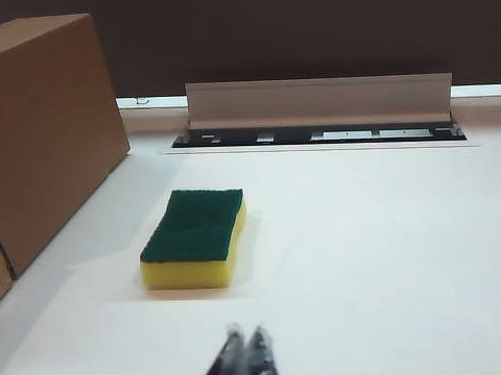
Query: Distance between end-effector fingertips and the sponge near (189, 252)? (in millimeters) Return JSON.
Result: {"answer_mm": 293}
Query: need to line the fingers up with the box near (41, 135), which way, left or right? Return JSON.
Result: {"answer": "left"}
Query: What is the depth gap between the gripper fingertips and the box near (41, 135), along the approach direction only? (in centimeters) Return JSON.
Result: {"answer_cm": 31.0}
